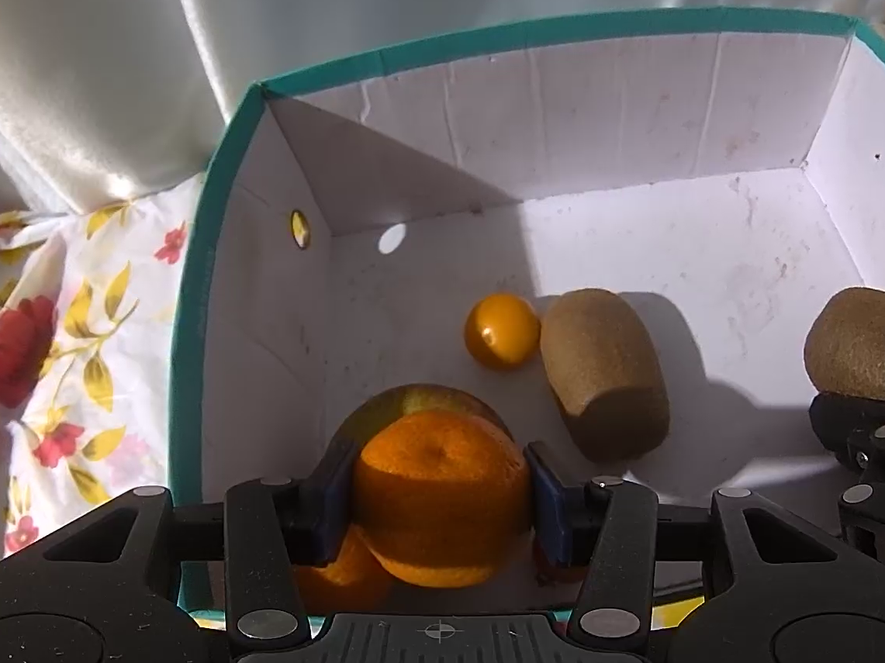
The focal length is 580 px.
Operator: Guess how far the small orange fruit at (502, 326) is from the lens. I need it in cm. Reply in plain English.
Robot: The distance from the camera to the small orange fruit at (502, 326) is 23.3 centimetres.
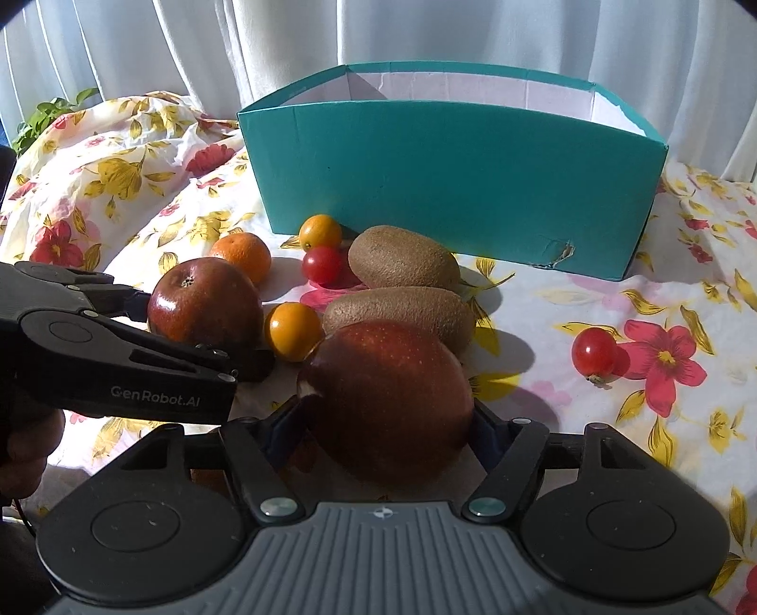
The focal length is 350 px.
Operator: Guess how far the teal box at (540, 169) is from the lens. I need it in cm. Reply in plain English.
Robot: The distance from the camera to the teal box at (540, 169) is 17.2 centimetres.
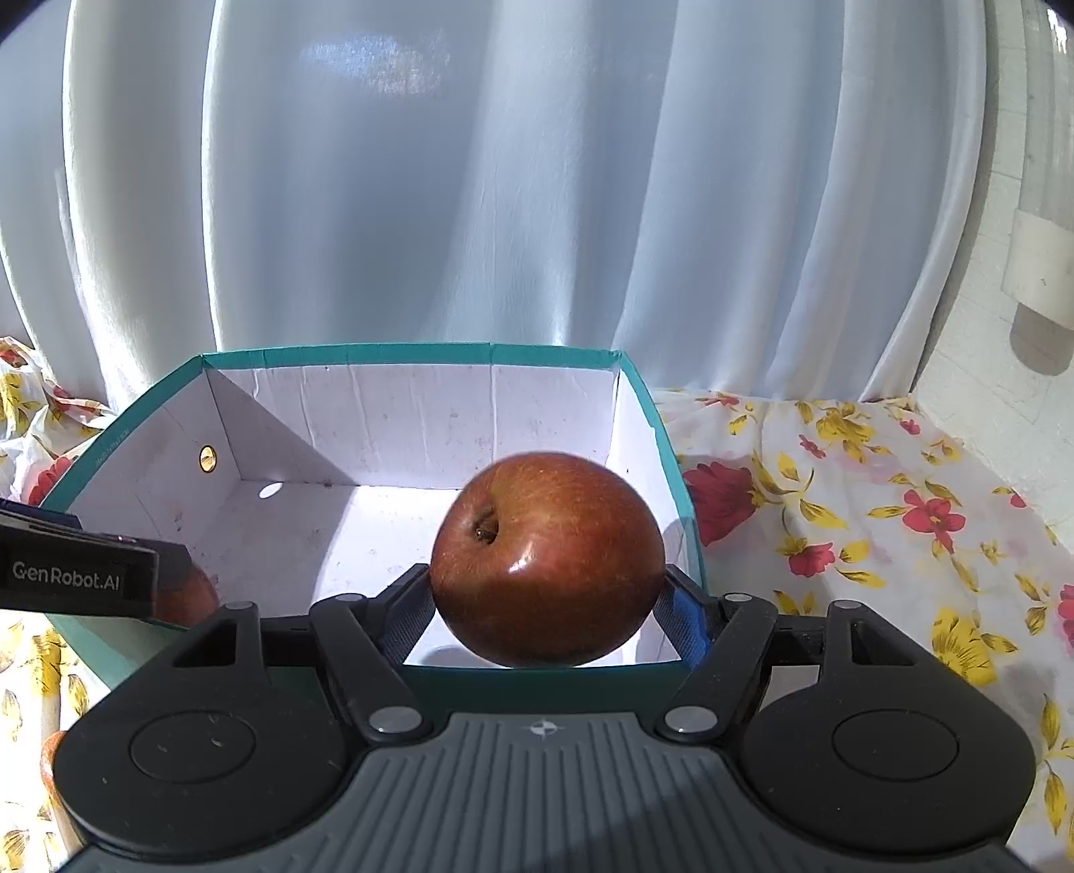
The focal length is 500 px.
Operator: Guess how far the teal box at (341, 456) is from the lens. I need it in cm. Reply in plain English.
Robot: The distance from the camera to the teal box at (341, 456) is 32.4 centimetres.
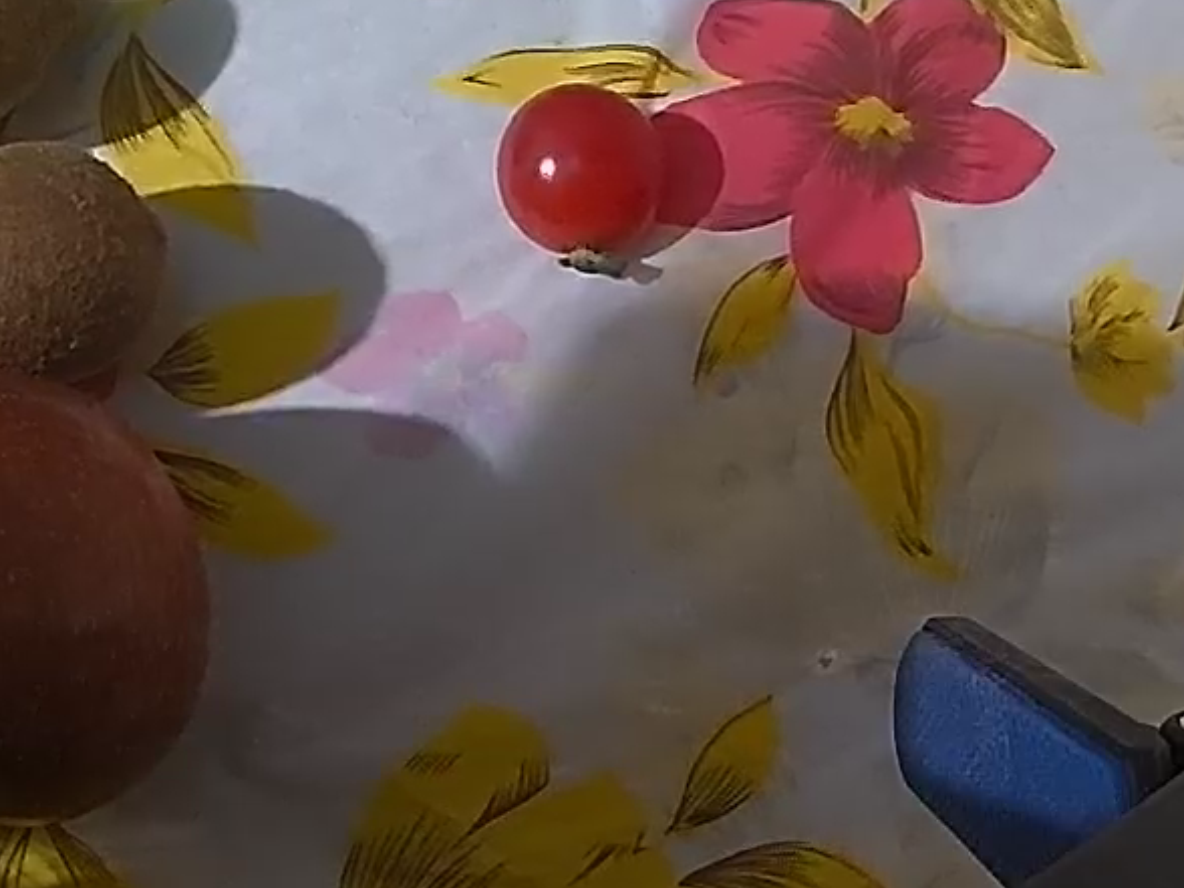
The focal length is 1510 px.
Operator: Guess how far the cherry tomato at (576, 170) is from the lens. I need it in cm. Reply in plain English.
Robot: The distance from the camera to the cherry tomato at (576, 170) is 23.3 centimetres.
